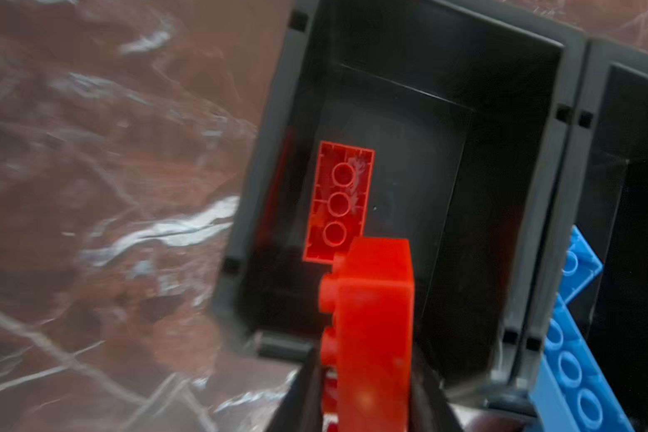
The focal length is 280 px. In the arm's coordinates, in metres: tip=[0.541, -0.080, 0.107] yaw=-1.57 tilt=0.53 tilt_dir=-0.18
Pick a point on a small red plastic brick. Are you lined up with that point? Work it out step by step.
Small red plastic brick: at (342, 178)
Where the gripper would land: (364, 359)
Gap right in the picture ≈ -0.006 m
Gap up in the picture ≈ 0.065 m
Picture right, in the arm's axes = (cos(yaw), sin(yaw)) = (cos(-1.57), sin(-1.57)) = (0.001, -1.000)
Picture up, in the arm's axes = (-sin(yaw), cos(yaw)) = (1.000, 0.001)
Move = gap right × picture right + gap up × picture up = -0.006 × (0.001, -1.000) + 0.065 × (1.000, 0.001) = (0.065, 0.006) m
Goal = tip + move = (0.541, -0.080) + (0.065, 0.006) = (0.606, -0.074) m
Length of the move = √(0.065² + 0.006²) = 0.065 m
Lined up (within 0.02 m)? 0.065 ≥ 0.02, so no
